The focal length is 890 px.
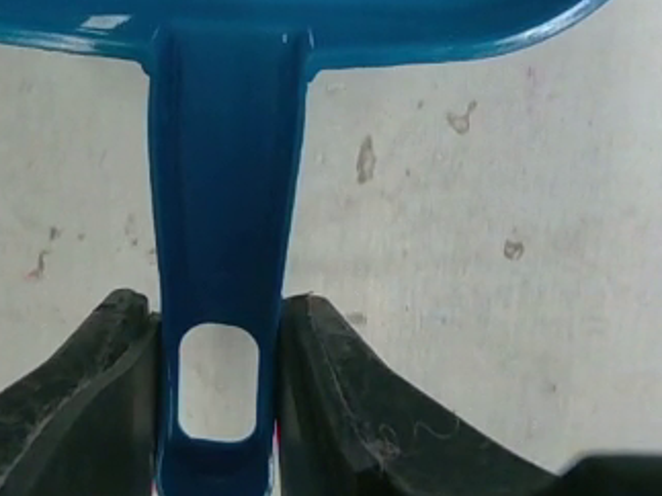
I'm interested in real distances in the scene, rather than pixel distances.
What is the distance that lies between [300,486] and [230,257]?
0.032 m

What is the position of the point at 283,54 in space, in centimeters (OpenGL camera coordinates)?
(-0.6, 2.4, -11.0)

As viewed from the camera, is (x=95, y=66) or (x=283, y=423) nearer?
(x=283, y=423)

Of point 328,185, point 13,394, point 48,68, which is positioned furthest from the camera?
point 328,185

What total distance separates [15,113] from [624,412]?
17.8cm

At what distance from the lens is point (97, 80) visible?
193 millimetres

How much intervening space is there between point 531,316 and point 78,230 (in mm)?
116

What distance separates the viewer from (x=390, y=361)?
0.236m

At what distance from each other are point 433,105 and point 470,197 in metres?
0.026

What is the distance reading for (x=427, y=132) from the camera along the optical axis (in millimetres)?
210

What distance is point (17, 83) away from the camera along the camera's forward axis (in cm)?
19.0

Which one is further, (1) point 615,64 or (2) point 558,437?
(2) point 558,437

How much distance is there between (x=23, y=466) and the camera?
0.073 metres

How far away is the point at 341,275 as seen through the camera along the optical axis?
0.223 metres

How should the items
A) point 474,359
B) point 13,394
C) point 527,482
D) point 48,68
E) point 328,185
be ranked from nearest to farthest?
point 527,482, point 13,394, point 48,68, point 328,185, point 474,359

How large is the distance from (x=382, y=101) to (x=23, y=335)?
10.5 cm

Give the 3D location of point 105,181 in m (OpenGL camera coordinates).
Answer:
(-0.053, 0.016, -0.203)

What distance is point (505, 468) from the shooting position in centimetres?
7.6

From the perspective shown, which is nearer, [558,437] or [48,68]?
[48,68]

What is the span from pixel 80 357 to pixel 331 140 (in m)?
0.113

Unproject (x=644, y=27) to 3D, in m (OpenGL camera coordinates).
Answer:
(0.070, 0.050, -0.206)

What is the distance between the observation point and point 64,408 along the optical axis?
0.292ft

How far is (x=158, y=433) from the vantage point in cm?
13.8
